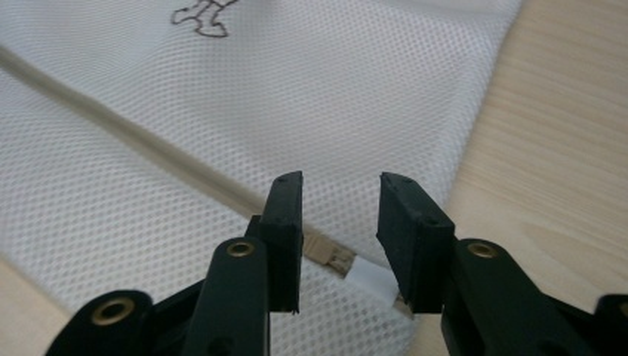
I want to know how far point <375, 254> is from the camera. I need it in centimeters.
15.7
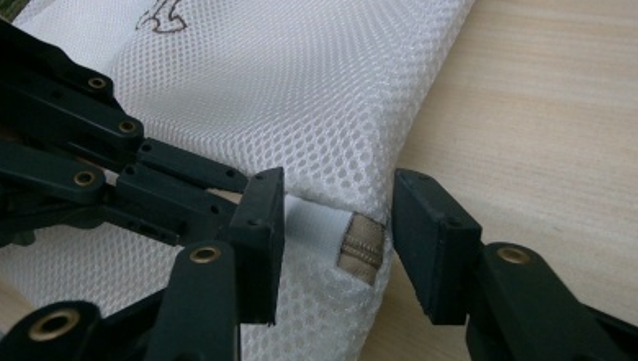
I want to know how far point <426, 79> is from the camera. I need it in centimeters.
13.1
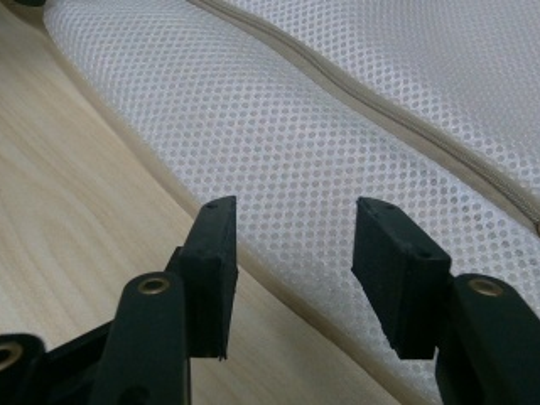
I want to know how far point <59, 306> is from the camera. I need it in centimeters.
12.6
